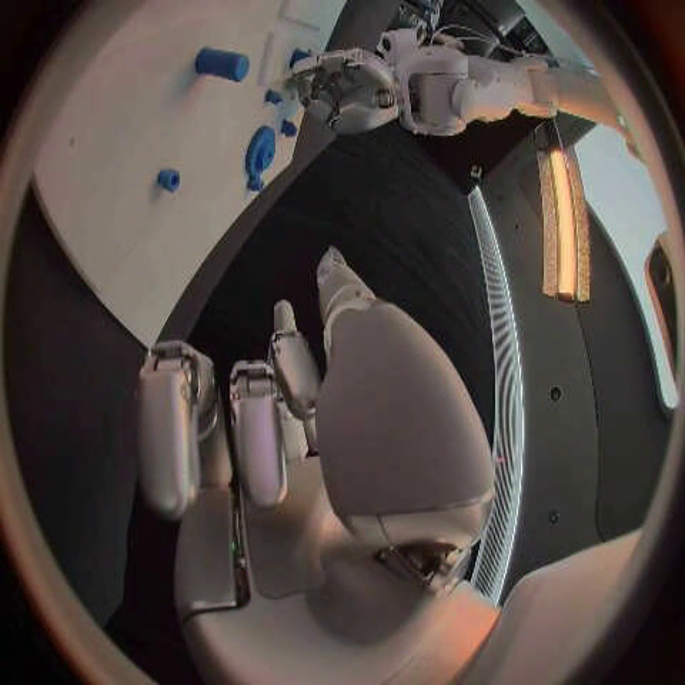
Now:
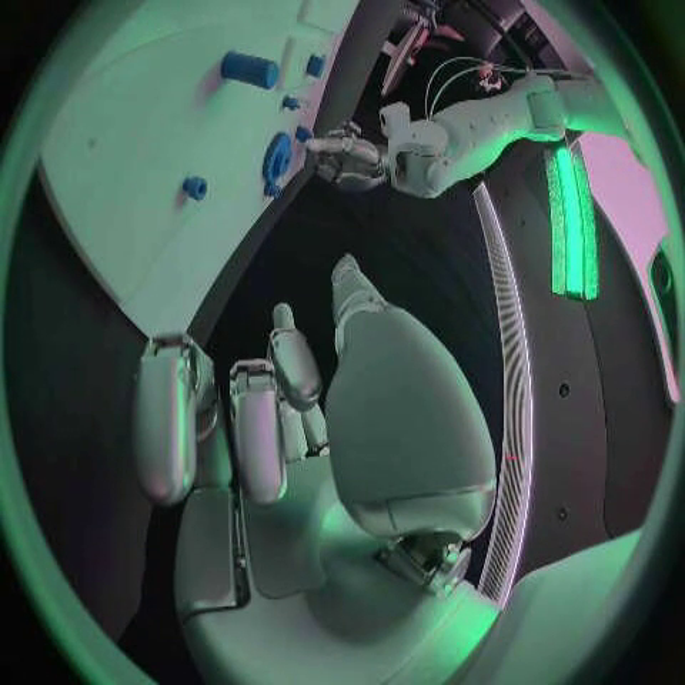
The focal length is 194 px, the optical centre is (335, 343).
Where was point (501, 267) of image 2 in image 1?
[494, 269]
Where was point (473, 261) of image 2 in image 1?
[465, 263]
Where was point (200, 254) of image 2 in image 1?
[178, 247]
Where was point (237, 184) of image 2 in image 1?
[216, 178]
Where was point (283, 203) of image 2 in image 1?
[270, 198]
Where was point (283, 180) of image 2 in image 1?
[267, 175]
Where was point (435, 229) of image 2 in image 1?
[428, 230]
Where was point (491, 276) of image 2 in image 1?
[483, 278]
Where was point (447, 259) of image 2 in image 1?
[439, 260]
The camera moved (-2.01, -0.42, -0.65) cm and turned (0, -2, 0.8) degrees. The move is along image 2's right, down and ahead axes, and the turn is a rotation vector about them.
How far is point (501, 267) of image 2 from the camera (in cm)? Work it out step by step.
In image 1: (494, 269)
Lens distortion: too large to triangulate
Depth by eye ≈ 131.7 cm
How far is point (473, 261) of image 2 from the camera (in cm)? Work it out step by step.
In image 1: (465, 263)
Lens distortion: too large to triangulate
Depth by eye ≈ 123.8 cm
